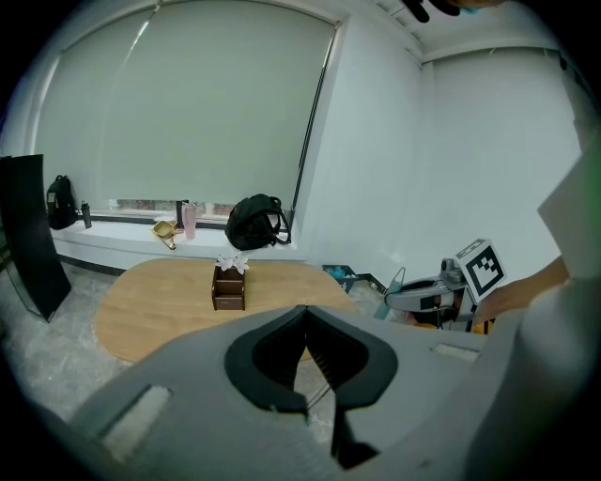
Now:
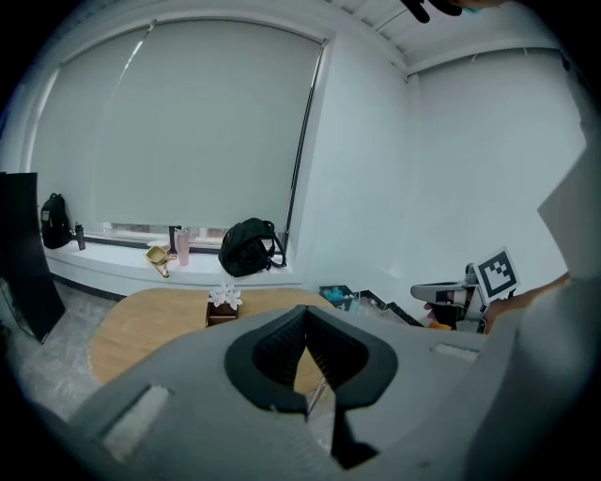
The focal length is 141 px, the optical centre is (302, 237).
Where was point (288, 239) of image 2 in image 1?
[294, 217]
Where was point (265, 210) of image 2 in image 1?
[272, 186]
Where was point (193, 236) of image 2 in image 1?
[200, 213]
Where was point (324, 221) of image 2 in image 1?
[330, 200]
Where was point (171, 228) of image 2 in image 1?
[178, 203]
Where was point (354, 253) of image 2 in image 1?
[358, 235]
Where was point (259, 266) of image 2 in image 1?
[265, 241]
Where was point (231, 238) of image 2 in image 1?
[238, 212]
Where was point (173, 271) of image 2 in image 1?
[179, 244]
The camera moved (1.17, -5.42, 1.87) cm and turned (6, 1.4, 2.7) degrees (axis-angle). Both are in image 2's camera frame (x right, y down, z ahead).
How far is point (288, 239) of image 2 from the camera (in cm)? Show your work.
Match in image 1: (294, 217)
Lens distortion: small
With the camera's turn undone = (294, 217) rotated by (-6, -1.4, -2.7) degrees = (290, 232)
Parallax in y = 232 − 239 = -7 px, too small to triangulate
Estimated depth ≈ 119.0 cm
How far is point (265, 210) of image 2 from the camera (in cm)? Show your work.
Match in image 1: (272, 186)
Lens distortion: small
With the camera's turn undone = (272, 186) rotated by (-6, -1.4, -2.7) degrees = (267, 203)
Parallax in y = 203 − 210 = -7 px, too small to triangulate
Estimated depth ≈ 106.5 cm
